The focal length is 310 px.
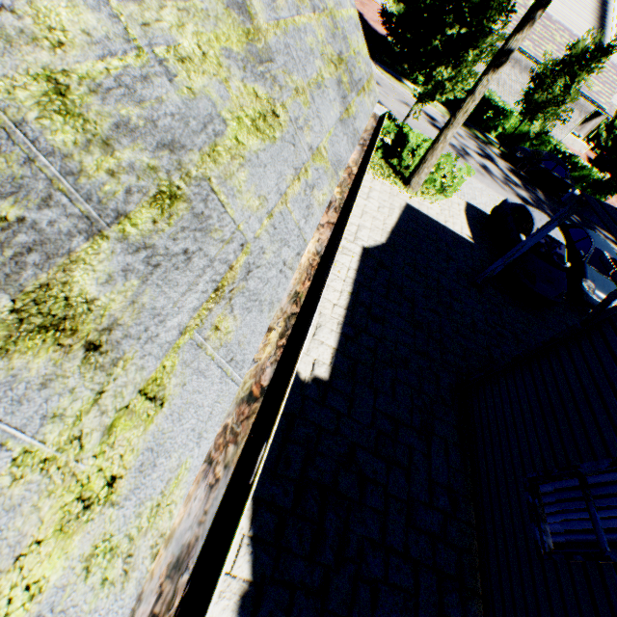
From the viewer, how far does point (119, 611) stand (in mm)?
664

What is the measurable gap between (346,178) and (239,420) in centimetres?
236

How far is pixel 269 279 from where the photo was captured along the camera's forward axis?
1321 mm

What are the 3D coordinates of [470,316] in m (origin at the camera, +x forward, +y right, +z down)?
(8.48, 4.46, 0.23)

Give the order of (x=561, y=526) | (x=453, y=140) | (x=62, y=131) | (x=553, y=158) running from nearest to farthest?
(x=62, y=131) → (x=561, y=526) → (x=453, y=140) → (x=553, y=158)

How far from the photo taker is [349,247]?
315 inches

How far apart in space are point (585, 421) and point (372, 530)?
3301 millimetres

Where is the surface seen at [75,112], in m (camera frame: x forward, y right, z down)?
(0.74, -0.56, -0.47)

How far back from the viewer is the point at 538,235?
8109 millimetres

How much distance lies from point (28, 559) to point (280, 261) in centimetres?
115

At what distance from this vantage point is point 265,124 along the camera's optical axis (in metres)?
1.48

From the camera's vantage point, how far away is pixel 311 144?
6.31ft

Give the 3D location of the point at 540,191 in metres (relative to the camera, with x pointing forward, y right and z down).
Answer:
(21.06, 15.83, -8.00)

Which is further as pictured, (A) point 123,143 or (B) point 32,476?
(A) point 123,143

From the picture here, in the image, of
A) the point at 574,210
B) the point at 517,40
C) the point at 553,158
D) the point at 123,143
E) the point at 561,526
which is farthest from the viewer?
the point at 553,158

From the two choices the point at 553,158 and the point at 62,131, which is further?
the point at 553,158

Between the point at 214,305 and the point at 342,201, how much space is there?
1840 millimetres

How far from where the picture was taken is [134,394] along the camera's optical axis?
0.76 meters

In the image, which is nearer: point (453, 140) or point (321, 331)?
point (321, 331)

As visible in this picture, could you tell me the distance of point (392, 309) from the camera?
23.8 feet

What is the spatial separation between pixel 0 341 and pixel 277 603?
4346 millimetres

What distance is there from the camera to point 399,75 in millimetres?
23656

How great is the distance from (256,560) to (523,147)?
2858 cm
